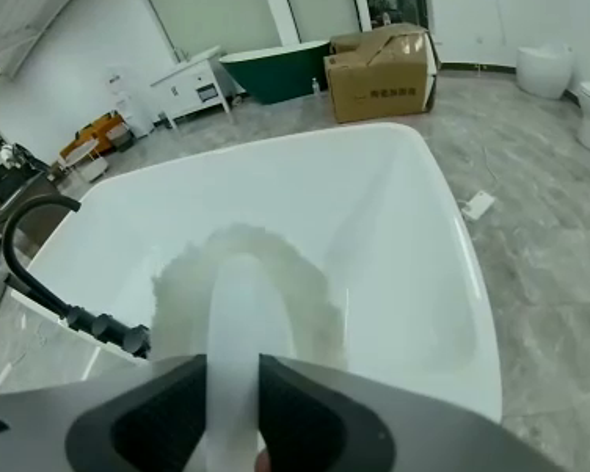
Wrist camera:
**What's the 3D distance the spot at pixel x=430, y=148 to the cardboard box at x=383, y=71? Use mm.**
653 millimeters

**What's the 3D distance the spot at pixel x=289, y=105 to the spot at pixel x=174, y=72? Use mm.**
1651 millimeters

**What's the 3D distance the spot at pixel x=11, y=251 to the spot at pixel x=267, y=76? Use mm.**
2790 millimeters

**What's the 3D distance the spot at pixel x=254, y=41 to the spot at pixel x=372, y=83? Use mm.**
2079 millimeters

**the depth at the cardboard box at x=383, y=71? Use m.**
1.562 meters

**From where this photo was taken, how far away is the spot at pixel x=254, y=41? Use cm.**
266.4 centimeters

